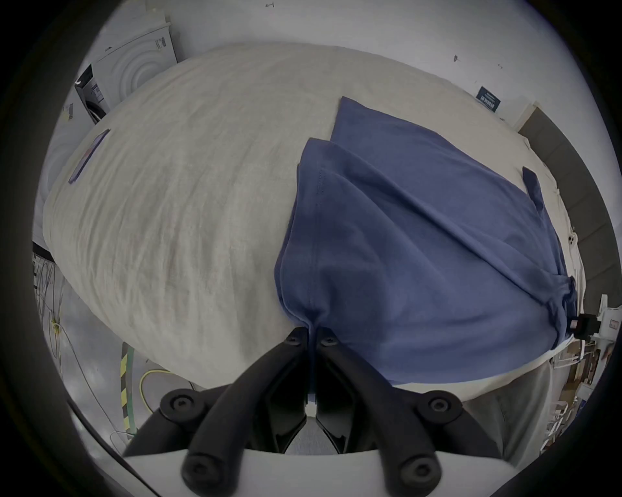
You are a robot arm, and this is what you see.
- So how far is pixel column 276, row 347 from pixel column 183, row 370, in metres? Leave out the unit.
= 0.090
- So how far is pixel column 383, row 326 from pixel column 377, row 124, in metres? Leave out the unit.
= 0.219
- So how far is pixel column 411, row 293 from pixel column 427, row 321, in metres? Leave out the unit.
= 0.029
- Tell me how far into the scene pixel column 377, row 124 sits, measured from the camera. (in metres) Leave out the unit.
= 0.181
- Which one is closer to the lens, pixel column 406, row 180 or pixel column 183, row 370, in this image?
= pixel column 183, row 370
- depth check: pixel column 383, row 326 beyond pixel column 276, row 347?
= yes
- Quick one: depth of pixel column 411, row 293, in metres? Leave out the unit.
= 0.125
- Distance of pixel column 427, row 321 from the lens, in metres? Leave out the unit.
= 0.119
